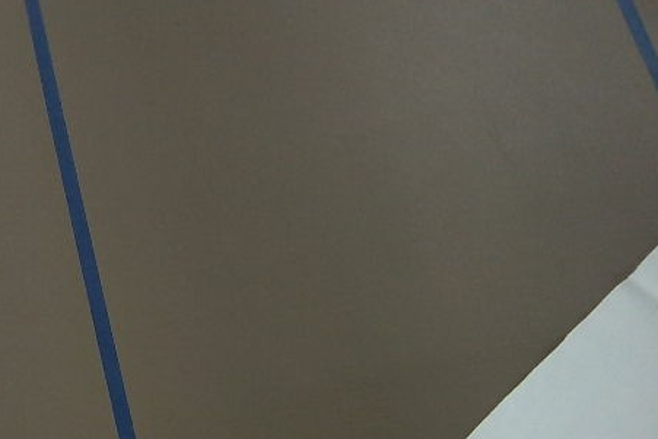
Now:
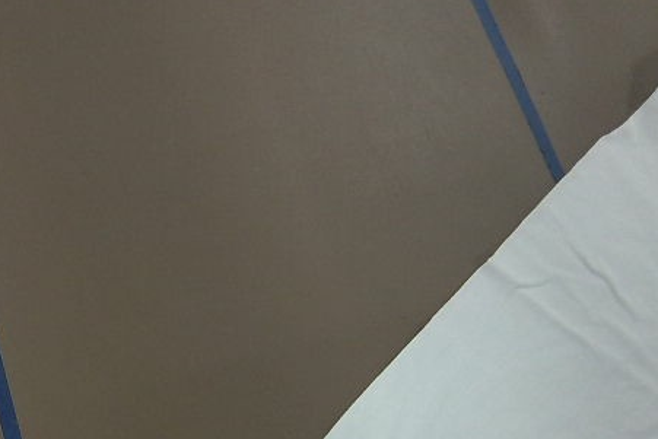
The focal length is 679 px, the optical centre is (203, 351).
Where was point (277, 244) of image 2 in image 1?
[402, 253]
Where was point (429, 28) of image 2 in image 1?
[568, 26]
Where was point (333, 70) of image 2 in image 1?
[464, 71]
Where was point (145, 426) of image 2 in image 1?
[262, 438]
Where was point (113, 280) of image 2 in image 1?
[231, 287]
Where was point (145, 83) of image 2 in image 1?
[267, 82]
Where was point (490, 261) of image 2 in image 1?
[631, 278]
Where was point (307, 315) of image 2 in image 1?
[432, 329]
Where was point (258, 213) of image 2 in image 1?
[383, 221]
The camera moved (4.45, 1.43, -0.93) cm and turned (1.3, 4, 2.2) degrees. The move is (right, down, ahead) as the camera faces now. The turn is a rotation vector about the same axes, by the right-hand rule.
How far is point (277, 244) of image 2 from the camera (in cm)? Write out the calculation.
Match in image 1: (402, 253)
Lens distortion: small
Corrected for the turn = (402, 253) rotated by (-1.3, -4, -2.2) degrees = (347, 264)
Shift in x = 347 - 277 = 70 px
Pixels from centre = 347 - 203 = 144 px
Depth = (focal length × move right - pixels from centre × move ahead) / shift = (679 × 4.45 - 144 × (-0.93)) / 70 = (3021.55 - (-133.92)) / 70 = 3155.47 / 70 = 45.1 cm
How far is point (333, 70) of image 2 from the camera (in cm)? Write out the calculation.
Match in image 1: (464, 71)
Lens distortion: small
Corrected for the turn = (464, 71) rotated by (-1.3, -4, -2.2) degrees = (399, 87)
Shift in x = 399 - 333 = 66 px
Pixels from centre = 399 - 203 = 196 px
Depth = (focal length × move right - pixels from centre × move ahead) / shift = (679 × 4.45 - 196 × (-0.93)) / 66 = (3021.55 - (-182.28)) / 66 = 3203.83 / 66 = 48.5 cm
